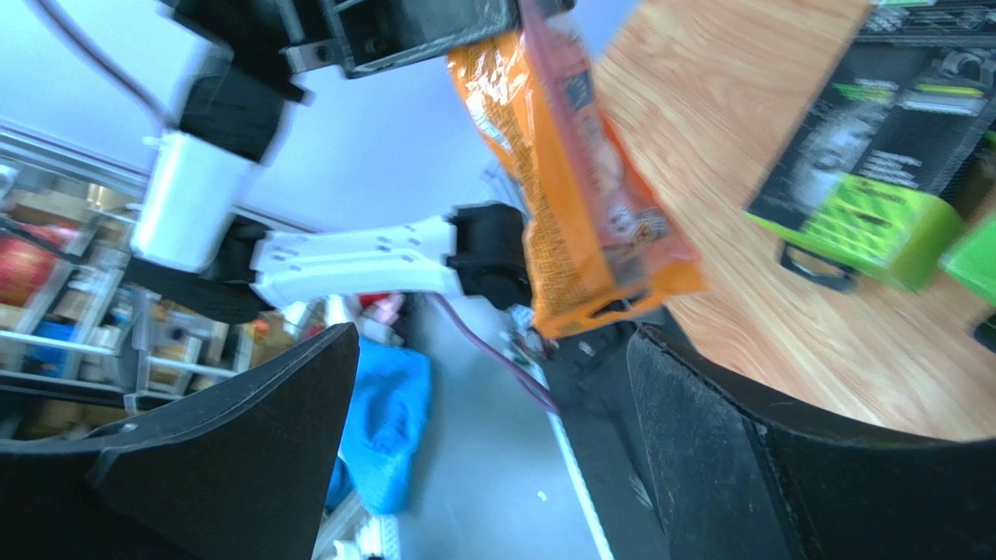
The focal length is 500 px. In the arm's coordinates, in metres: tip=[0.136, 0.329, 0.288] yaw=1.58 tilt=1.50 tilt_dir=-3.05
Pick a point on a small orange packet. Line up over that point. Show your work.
Small orange packet: pixel (593, 218)
Going straight down, the gripper lands at: (874, 463)
Error right in the image ≈ 0.015 m (measured in the arm's xy plane; from this camera angle, the point appears left of the landing spot)
Error up in the image ≈ 0.053 m
Image right, in the arm's axes = (cos(yaw), sin(yaw)) = (cos(1.58), sin(1.58)) = (-0.009, 1.000)
Image up, in the arm's axes = (-sin(yaw), cos(yaw)) = (-1.000, -0.009)
Move = error right × image right + error up × image up = 0.015 × (-0.009, 1.000) + 0.053 × (-1.000, -0.009) = (-0.053, 0.015) m
Target = tip + move = (0.136, 0.329) + (-0.053, 0.015) = (0.083, 0.344) m
Distance to move = √((-0.053)² + 0.015²) = 0.055 m
Lined up before moving (within 0.02 m)? 0.055 ≥ 0.02, so no
